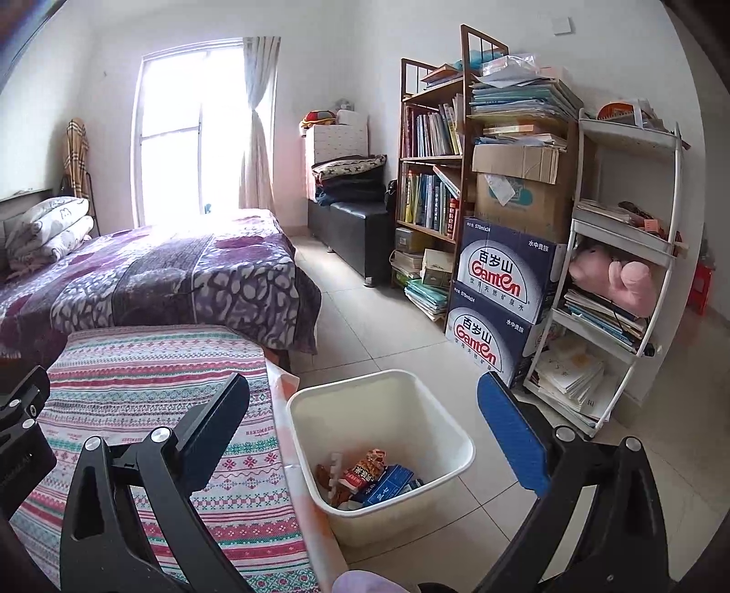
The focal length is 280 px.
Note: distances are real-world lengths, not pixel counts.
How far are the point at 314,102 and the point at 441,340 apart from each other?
2483 millimetres

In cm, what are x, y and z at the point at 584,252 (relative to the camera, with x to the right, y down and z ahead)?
(58.0, -12.2, 57.0)

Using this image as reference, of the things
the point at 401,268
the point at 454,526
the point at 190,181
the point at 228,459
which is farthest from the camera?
the point at 190,181

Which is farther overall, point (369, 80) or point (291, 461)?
point (369, 80)

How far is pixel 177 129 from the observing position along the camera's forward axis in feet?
6.25

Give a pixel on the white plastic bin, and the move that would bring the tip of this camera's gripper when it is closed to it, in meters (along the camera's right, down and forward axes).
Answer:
[438, 427], offset (0.115, 0.166, 0.270)

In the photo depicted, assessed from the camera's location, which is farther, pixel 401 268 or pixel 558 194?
pixel 401 268

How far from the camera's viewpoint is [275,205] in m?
2.52

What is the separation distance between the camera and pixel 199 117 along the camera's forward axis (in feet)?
6.36

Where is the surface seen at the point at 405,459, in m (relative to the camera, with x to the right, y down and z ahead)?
(0.082, 0.329, 0.504)

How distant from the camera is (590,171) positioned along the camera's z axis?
556 millimetres

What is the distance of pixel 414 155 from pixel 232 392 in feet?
4.25

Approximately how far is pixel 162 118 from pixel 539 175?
3078 millimetres

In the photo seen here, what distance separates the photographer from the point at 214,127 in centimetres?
204.7

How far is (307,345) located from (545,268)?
26.43 inches

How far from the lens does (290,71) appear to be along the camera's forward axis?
2.00 metres

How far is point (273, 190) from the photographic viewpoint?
2451 mm

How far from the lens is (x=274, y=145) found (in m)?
2.28
